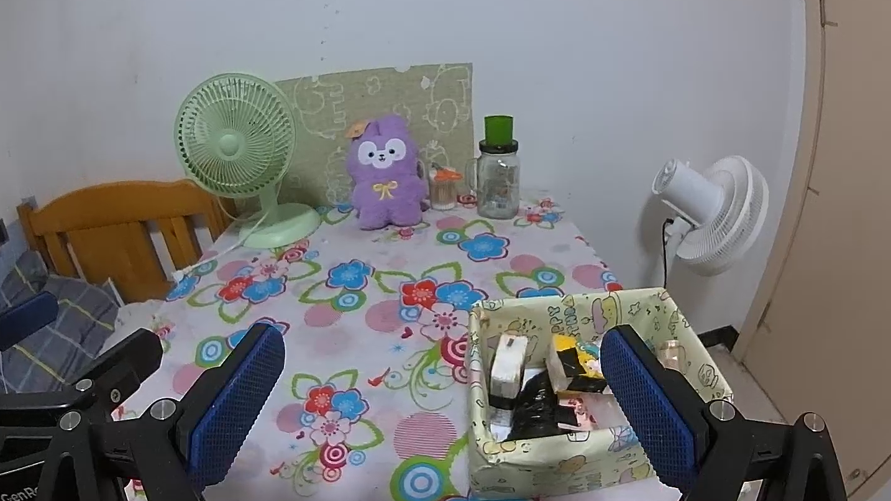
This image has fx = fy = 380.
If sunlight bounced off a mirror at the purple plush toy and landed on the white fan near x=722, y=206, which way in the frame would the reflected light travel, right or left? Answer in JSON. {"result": "right"}
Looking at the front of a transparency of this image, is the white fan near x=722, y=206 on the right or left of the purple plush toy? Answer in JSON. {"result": "right"}
